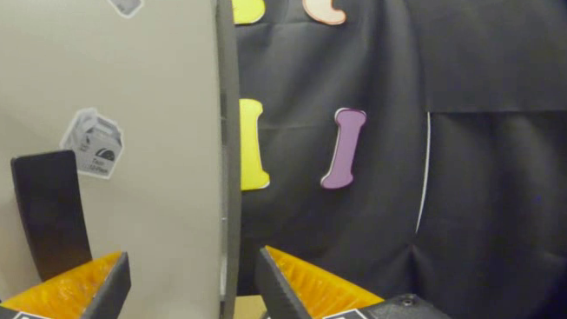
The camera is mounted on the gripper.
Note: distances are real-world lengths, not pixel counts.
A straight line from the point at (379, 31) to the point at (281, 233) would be 917 mm long.
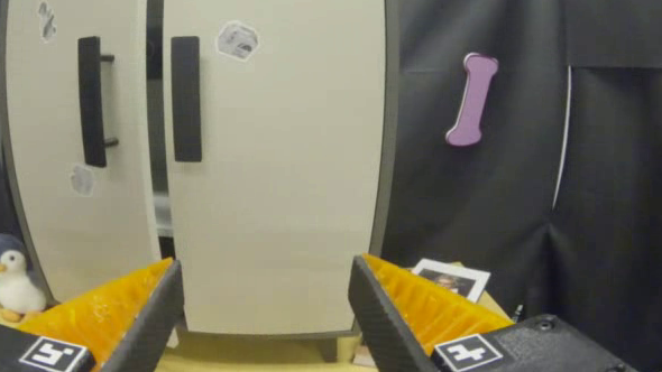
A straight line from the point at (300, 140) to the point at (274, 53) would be 116 mm long.
